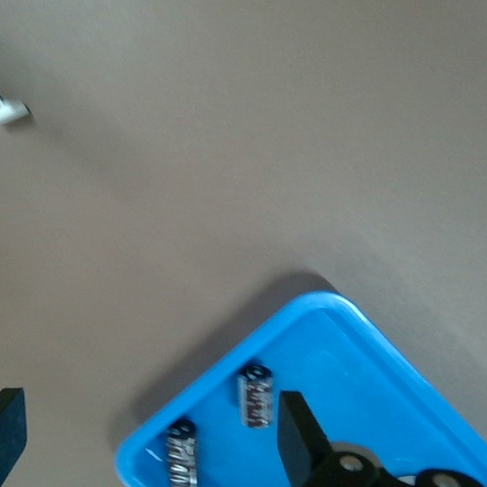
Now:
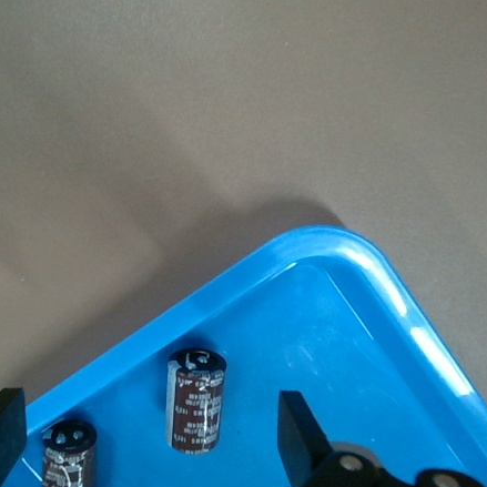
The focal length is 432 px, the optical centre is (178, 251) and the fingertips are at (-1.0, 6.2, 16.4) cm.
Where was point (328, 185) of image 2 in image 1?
[319, 263]
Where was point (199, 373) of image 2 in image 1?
[257, 380]
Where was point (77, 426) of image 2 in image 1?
[183, 423]
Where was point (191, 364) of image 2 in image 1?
[251, 375]
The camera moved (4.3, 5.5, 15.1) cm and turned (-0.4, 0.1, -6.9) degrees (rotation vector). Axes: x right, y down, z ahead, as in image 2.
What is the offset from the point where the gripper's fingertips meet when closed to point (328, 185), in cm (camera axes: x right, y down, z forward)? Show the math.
Same point in image 1: (319, 263)
Lens distortion: small
With the camera's turn undone = (319, 263) rotated by (0.4, -0.1, 6.9) degrees = (316, 277)
Shift in y = 277 - 185 = 92 px
Pixels from centre = 277 - 251 = 26 px
Depth = (focal length * move down - pixels from centre * move ahead) / shift = (432 * 5.5 - 26 * 15.1) / 92 = (2376 - 392.6) / 92 = 1983.4 / 92 = 21.6 cm
Right of the camera = (x - centre x) * depth / focal length = (328 - 178) * 21.6 / 432 = 7.5 cm
Down from the camera = (y - centre y) * depth / focal length = (185 - 251) * 21.6 / 432 = -3.3 cm
From the fingertips = (right, down, depth) - fingertips = (7.5, -3.3, 21.6) - (-1.0, 6.2, 16.4) = (8.5, -9.5, 5.2) cm
Between the fingers? no
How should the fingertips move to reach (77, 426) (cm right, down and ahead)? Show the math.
Same point in image 1: (183, 423)
Lens distortion: small
With the camera's turn undone = (183, 423) rotated by (0.4, -0.1, 6.9) degrees = (162, 419)
Shift in x = 162 - 77 = 85 px
Pixels from centre = 162 - 178 = -16 px
Depth = (focal length * move right - pixels from centre * move ahead) / shift = (432 * 4.3 - (-16) * 15.1) / 85 = (1857.6 - (-241.6)) / 85 = 2099.2 / 85 = 24.7 cm
Right of the camera: about -5.9 cm
Down from the camera: about 10.1 cm
From the fingertips = (right, down, depth) - fingertips = (-5.9, 10.1, 24.7) - (-1.0, 6.2, 16.4) = (-4.9, 3.9, 8.3) cm
Between the fingers? no
